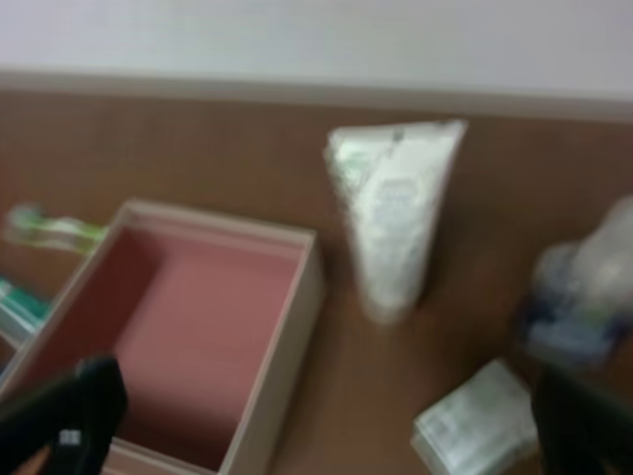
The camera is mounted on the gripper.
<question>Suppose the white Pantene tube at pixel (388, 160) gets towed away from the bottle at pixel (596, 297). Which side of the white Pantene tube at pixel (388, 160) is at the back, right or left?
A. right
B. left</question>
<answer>A. right</answer>
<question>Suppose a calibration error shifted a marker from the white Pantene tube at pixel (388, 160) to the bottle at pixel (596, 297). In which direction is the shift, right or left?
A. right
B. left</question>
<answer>A. right</answer>
